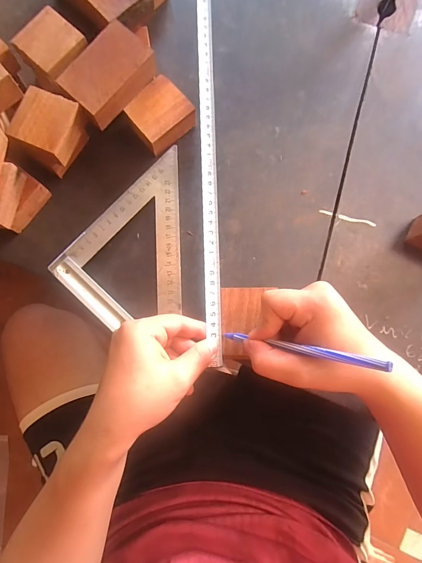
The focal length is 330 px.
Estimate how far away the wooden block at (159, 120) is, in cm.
36.1
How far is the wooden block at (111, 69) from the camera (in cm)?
33.3
